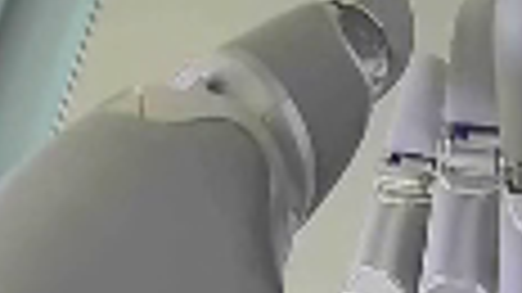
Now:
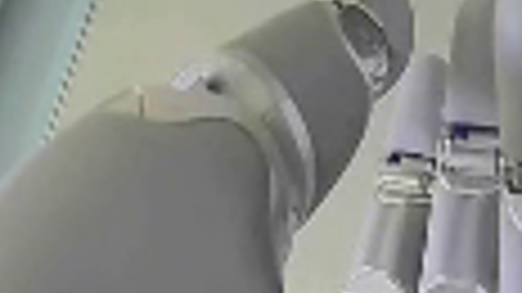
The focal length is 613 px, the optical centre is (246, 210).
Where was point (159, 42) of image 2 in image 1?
[170, 22]
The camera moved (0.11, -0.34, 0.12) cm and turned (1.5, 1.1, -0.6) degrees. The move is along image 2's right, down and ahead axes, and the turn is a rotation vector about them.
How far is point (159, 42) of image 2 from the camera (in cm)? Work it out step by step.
In image 1: (170, 22)
Lens distortion: too large to triangulate
Depth by eye ≈ 130.7 cm
